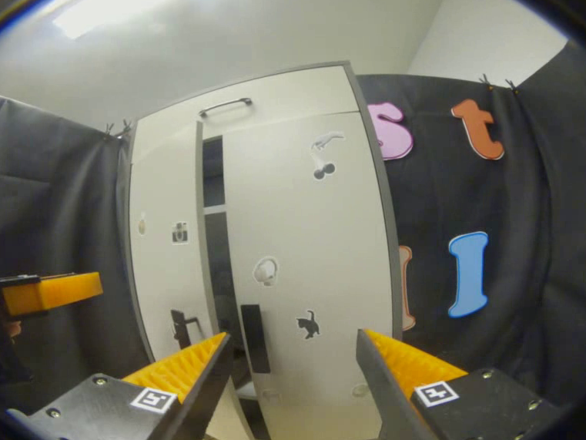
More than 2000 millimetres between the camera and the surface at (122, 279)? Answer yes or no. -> no
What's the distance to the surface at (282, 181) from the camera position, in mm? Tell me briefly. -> The surface at (282, 181) sits about 363 millimetres away.
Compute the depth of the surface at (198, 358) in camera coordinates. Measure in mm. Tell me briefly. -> I'd estimate 103 millimetres.
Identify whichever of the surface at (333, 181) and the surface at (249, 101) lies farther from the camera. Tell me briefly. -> The surface at (249, 101) is further away.
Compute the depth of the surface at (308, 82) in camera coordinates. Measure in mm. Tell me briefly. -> Maybe 406 millimetres.
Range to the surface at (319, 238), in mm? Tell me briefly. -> Estimated at 339 millimetres.
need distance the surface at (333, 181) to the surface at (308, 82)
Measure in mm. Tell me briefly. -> It comes to 245 millimetres.
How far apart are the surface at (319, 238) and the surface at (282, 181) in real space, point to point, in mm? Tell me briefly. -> Somewhere around 111 millimetres.
